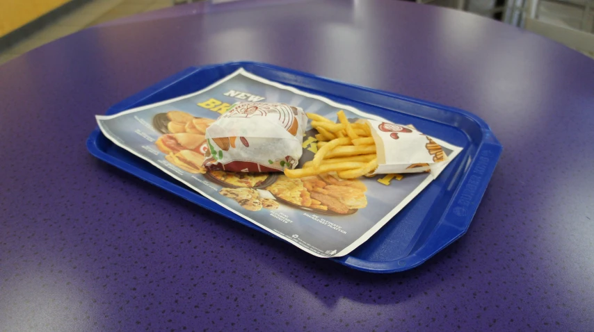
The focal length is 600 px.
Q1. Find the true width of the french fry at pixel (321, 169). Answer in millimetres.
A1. 8

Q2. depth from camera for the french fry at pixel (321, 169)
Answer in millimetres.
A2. 606

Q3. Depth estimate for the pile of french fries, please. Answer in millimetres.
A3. 632

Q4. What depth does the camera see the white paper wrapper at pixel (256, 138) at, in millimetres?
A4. 616

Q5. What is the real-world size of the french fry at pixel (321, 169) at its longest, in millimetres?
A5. 82

